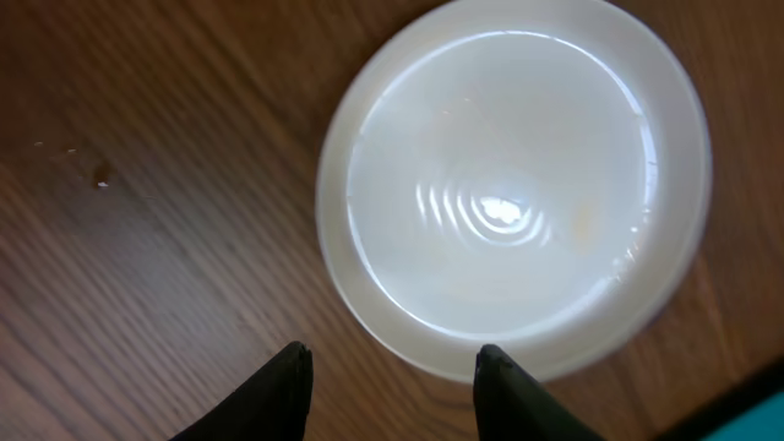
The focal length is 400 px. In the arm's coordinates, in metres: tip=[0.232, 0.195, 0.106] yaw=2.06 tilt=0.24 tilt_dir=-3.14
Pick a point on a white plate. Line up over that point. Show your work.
White plate: pixel (516, 170)
Going straight down, the gripper lands at: (368, 240)
Offset right in the image: about 0.072 m
Offset up in the image: about 0.033 m
Image right, in the arm's axes = (cos(yaw), sin(yaw)) = (cos(2.06), sin(2.06)) = (-0.470, 0.883)
Image up, in the arm's axes = (-sin(yaw), cos(yaw)) = (-0.883, -0.470)
Move = offset right * image right + offset up * image up = 0.072 * (-0.470, 0.883) + 0.033 * (-0.883, -0.470) = (-0.063, 0.048) m
New position = tip + move = (0.232, 0.195) + (-0.063, 0.048) = (0.169, 0.243) m
Length of the move = sqrt((-0.063)^2 + 0.048^2) = 0.079 m
Already lined up (within 0.02 m)? 0.079 >= 0.02, so no
